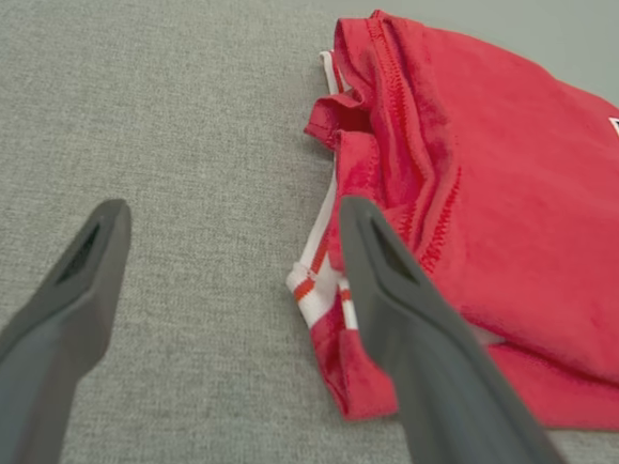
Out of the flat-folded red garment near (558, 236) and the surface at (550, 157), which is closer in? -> The flat-folded red garment near (558, 236)
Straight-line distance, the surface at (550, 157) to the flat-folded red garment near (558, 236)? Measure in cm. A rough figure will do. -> 5 centimetres
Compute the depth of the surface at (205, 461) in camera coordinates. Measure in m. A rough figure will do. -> 0.14 metres
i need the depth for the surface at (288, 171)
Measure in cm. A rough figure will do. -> 21 centimetres
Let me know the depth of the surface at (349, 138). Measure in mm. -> 197 millimetres
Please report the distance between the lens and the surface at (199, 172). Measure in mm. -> 197 millimetres
